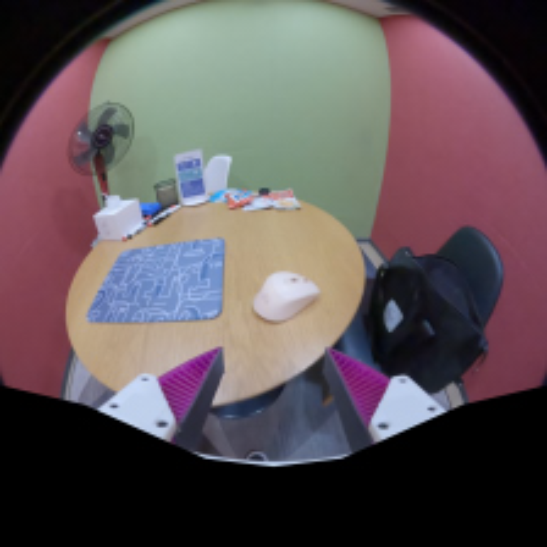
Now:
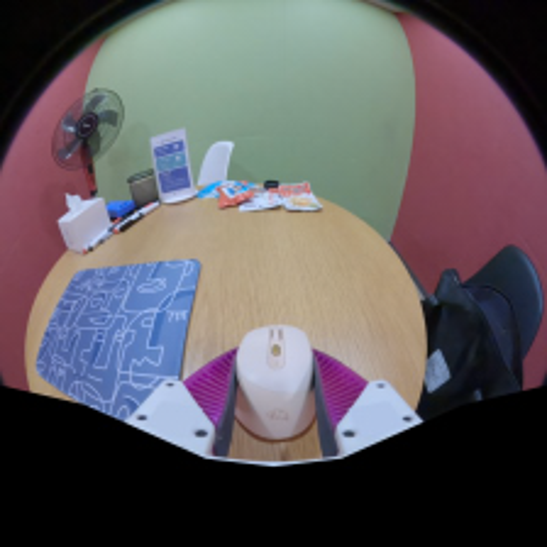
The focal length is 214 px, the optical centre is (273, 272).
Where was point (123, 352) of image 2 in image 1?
[181, 286]
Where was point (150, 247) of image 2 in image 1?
[184, 233]
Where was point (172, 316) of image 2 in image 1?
[212, 265]
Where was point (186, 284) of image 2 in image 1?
[218, 250]
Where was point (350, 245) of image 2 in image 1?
[318, 228]
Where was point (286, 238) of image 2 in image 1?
[276, 225]
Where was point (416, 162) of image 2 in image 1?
[390, 165]
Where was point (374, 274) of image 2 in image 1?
[332, 243]
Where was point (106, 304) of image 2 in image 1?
[160, 264]
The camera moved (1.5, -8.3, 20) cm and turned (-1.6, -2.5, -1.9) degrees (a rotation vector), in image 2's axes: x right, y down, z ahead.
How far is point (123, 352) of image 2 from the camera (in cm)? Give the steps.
In image 1: (181, 286)
Lens distortion: too large to triangulate
Depth by eye ≈ 18.6 cm
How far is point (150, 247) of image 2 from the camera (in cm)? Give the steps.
In image 1: (184, 233)
Lens distortion: too large to triangulate
Depth by eye ≈ 35.3 cm
